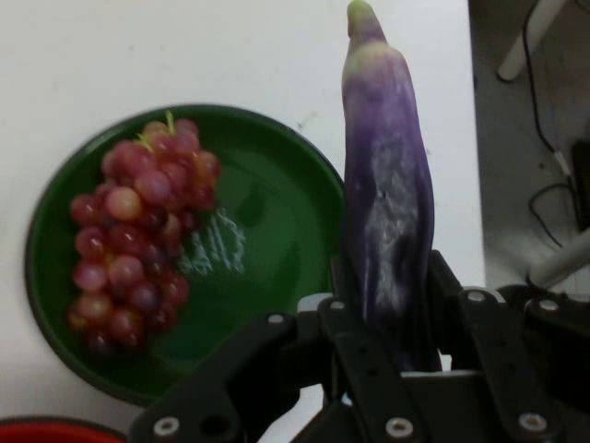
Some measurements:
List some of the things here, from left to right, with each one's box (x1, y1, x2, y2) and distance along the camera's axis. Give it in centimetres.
green plate: [25, 105, 343, 405]; 41.1 cm
red grape bunch: [66, 112, 220, 356]; 34.2 cm

